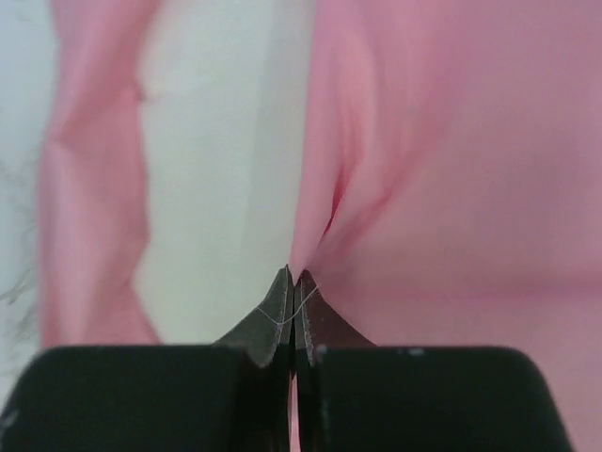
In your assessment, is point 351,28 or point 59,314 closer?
point 351,28

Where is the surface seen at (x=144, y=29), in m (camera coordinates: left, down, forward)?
(0.118, -0.150, 0.276)

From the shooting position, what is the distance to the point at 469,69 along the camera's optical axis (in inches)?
8.31

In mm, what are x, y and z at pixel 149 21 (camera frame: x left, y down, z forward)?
(113, -155, 274)

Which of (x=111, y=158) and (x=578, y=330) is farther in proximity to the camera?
(x=111, y=158)

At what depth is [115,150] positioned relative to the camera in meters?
0.298

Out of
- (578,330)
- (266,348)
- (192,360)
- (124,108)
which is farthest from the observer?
(124,108)

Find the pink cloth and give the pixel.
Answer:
[451,188]

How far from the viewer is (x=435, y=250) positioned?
220 mm

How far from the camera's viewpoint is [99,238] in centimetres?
30.0

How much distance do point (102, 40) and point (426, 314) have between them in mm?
305

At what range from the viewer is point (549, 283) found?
21.0cm

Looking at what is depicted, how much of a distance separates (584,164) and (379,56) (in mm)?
130

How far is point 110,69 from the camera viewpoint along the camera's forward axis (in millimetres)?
284

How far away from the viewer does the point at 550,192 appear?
0.206m

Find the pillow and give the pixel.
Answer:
[207, 169]

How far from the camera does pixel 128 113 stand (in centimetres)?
29.4

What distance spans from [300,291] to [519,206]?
0.523ft

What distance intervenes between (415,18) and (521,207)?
126 mm
